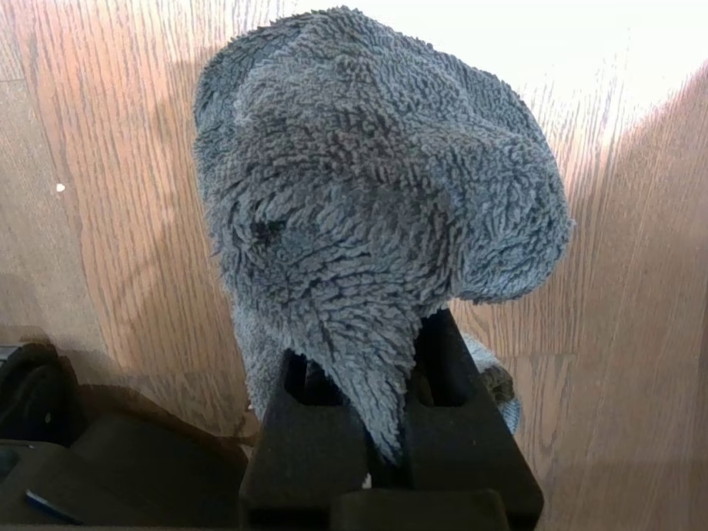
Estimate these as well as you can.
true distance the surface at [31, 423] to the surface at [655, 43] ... 25 inches
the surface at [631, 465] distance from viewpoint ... 24 inches
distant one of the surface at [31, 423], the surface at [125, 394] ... the surface at [125, 394]
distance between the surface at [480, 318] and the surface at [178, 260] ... 12 inches
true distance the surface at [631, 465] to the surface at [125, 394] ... 24 inches
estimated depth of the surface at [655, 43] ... 17 inches
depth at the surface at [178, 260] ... 19 inches
